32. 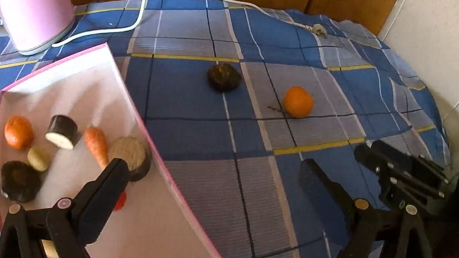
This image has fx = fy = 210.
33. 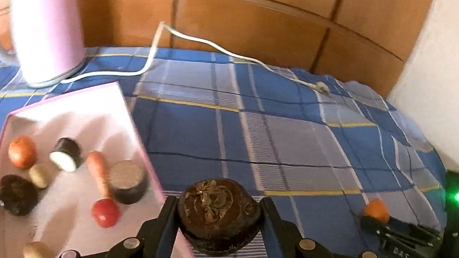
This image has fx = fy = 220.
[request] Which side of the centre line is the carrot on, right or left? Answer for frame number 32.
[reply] left
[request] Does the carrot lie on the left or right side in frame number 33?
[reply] left
